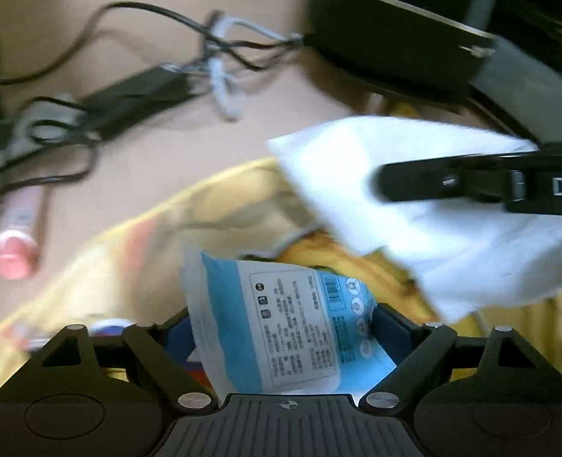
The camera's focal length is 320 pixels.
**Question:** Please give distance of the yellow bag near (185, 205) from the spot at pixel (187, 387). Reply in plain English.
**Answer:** A string stretched from the yellow bag near (185, 205) to the spot at pixel (187, 387) would measure 18.2 cm.

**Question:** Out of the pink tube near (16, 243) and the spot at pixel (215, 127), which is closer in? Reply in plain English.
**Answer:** Between the pink tube near (16, 243) and the spot at pixel (215, 127), the one closer to the camera is the pink tube near (16, 243).

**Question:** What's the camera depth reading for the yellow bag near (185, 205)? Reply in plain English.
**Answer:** The picture puts the yellow bag near (185, 205) at a depth of 23.2 cm.

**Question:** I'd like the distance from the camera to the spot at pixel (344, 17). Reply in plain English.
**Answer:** The distance from the camera to the spot at pixel (344, 17) is 23.7 cm.

